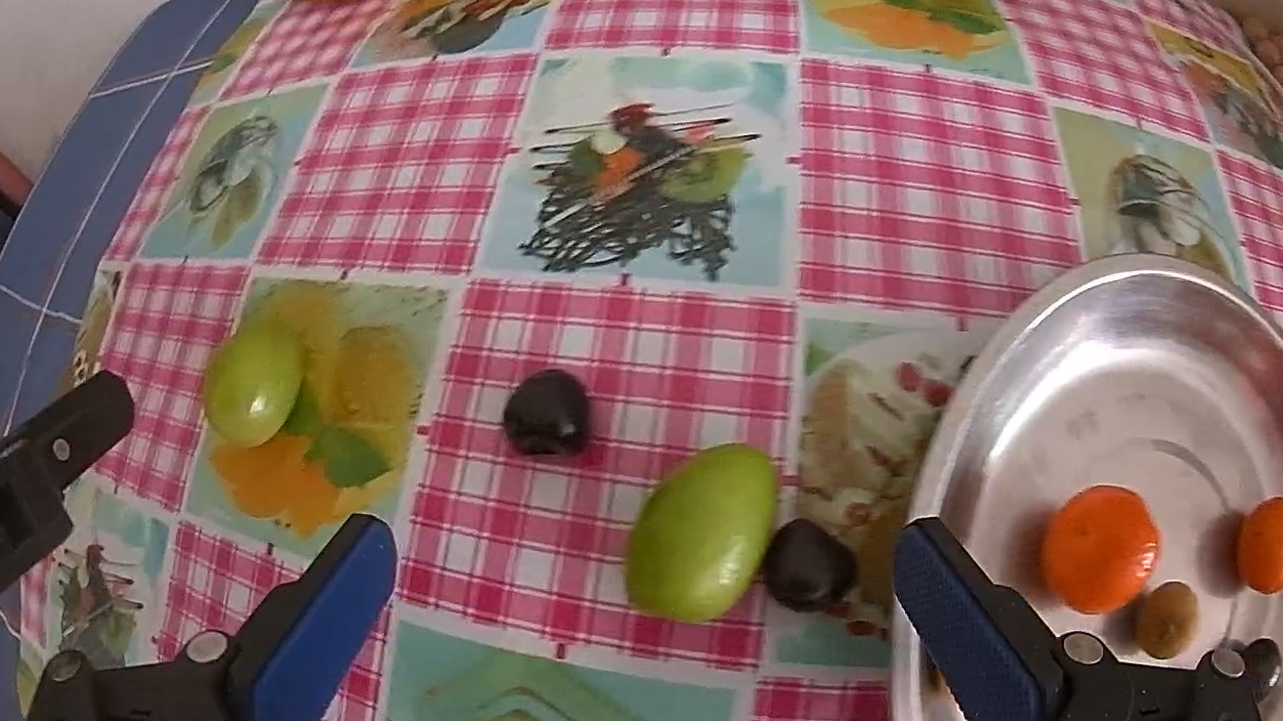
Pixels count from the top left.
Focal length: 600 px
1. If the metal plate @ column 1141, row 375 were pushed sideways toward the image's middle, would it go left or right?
left
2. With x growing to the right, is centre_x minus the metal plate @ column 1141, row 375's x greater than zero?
no
